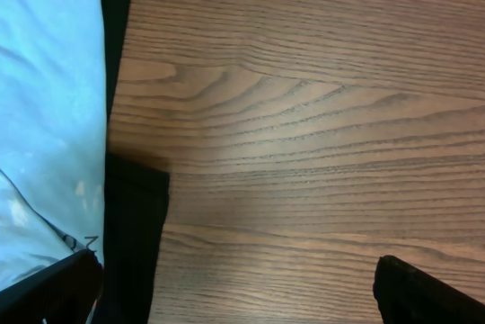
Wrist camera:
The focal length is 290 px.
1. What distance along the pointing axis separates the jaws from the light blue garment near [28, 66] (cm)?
14.3 cm.
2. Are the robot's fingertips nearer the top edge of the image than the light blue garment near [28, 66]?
No.
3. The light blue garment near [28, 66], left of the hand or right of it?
Left.
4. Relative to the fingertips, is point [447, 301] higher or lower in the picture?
Lower.
